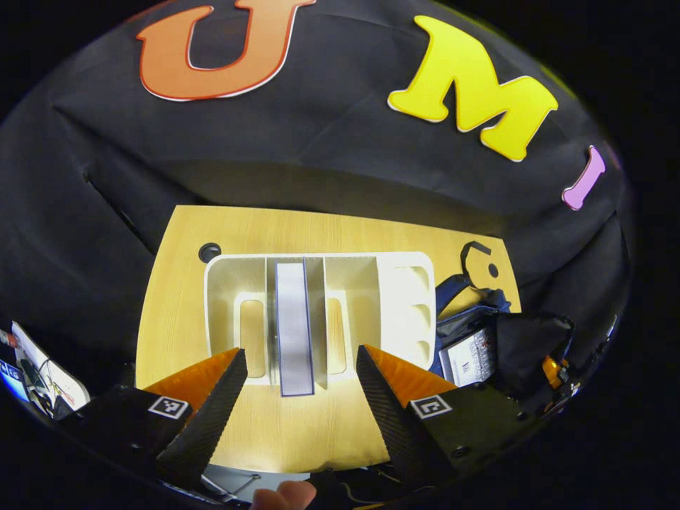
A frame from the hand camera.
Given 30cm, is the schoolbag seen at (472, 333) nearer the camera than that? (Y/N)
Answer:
N
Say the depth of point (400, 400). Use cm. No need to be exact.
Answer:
About 8cm.
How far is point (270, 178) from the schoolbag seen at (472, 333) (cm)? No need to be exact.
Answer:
They're about 61cm apart.
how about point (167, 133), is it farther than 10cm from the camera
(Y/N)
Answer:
Y
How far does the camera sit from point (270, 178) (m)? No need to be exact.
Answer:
The depth is 0.41m.
